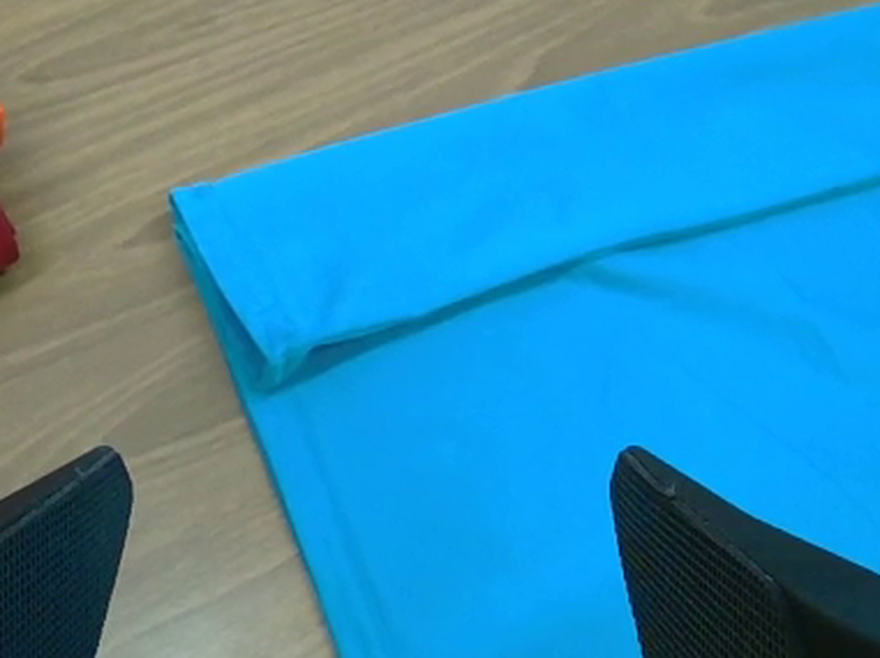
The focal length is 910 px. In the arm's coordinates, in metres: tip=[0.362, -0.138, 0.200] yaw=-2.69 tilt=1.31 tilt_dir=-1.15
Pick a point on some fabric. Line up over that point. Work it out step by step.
Fabric: at (758, 262)
Where the gripper would land: (336, 629)
Error right in the image ≈ 0.175 m
Error up in the image ≈ 0.152 m
Image right, in the arm's axes = (cos(yaw), sin(yaw)) = (cos(-2.69), sin(-2.69)) = (-0.900, -0.436)
Image up, in the arm's axes = (-sin(yaw), cos(yaw)) = (0.436, -0.900)
Move = error right * image right + error up * image up = 0.175 * (-0.900, -0.436) + 0.152 * (0.436, -0.900) = (-0.091, -0.213) m
New position = tip + move = (0.362, -0.138) + (-0.091, -0.213) = (0.271, -0.351) m
Length of the move = sqrt((-0.091)^2 + (-0.213)^2) = 0.232 m
Lined up before the move (within 0.02 m)? 0.232 >= 0.02, so no
